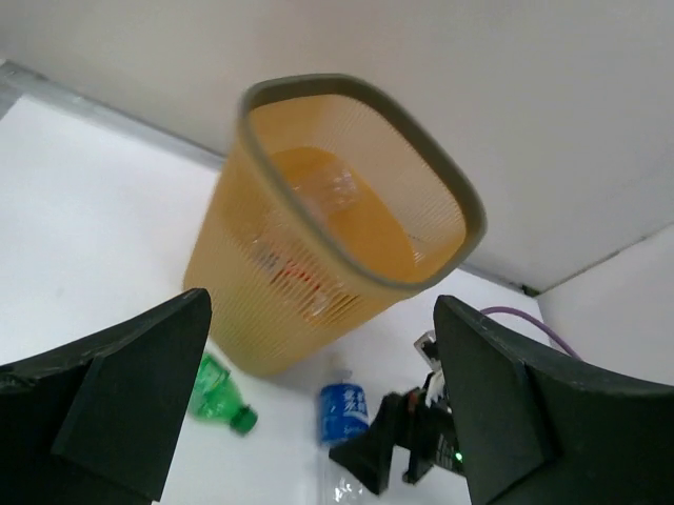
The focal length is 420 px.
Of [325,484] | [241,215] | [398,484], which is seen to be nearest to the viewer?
[241,215]

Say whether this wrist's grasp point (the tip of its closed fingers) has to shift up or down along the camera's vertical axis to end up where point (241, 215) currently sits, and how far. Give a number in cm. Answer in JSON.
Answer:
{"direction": "up", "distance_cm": 5.3}

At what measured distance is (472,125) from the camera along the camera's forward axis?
2.203ft

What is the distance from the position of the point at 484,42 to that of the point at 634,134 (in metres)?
0.32

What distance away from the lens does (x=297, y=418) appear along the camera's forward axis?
543 millimetres

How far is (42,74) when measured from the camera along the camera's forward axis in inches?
24.43

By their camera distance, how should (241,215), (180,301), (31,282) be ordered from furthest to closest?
1. (31,282)
2. (241,215)
3. (180,301)

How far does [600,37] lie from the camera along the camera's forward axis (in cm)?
55.2

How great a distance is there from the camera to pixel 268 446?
0.50 meters

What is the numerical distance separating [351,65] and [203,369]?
0.46 m

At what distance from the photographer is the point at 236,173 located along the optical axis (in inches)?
13.72

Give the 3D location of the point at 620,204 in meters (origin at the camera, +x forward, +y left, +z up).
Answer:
(0.794, -0.551, 0.101)

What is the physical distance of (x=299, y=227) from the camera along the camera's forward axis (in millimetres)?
316

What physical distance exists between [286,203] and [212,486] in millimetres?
339

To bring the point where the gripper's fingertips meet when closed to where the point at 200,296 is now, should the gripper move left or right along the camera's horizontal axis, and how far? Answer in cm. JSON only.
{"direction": "left", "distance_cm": 4.2}

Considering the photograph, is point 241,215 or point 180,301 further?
point 241,215

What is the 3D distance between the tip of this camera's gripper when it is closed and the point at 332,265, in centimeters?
17.0

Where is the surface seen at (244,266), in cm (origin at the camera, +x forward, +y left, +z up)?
(39.4, 8.8, -1.0)

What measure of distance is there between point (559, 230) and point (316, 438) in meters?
0.66

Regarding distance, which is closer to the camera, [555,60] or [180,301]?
[180,301]

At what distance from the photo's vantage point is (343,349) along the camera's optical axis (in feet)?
2.10

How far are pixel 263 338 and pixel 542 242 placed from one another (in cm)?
70.3

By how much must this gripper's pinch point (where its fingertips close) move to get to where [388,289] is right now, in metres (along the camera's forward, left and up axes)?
(0.179, -0.046, -0.010)

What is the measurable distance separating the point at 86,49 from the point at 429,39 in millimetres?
495

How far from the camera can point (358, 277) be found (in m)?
0.32

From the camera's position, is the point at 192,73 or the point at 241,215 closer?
the point at 241,215

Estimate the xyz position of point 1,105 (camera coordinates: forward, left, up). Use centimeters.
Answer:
(55.6, 45.5, 20.5)
